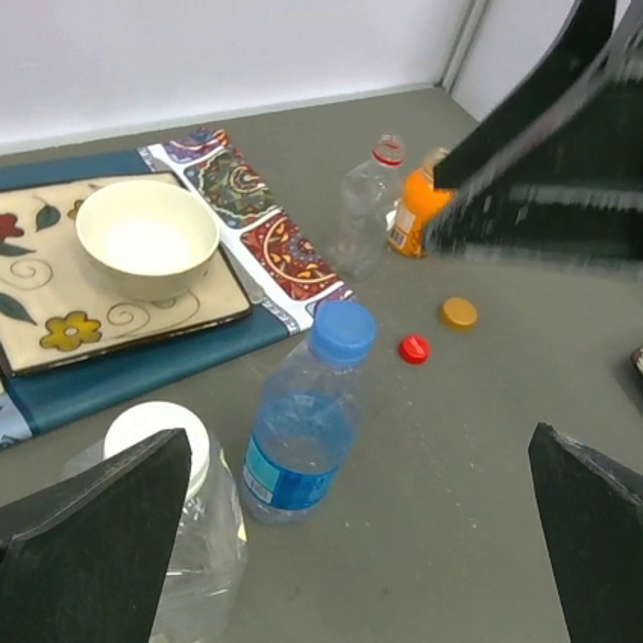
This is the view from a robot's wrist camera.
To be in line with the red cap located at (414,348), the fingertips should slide 5.6 centimetres to the right.
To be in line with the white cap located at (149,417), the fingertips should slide 8.3 centimetres to the left.
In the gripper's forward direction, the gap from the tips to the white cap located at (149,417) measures 5.3 centimetres.
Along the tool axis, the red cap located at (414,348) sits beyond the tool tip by 31.0 centimetres.
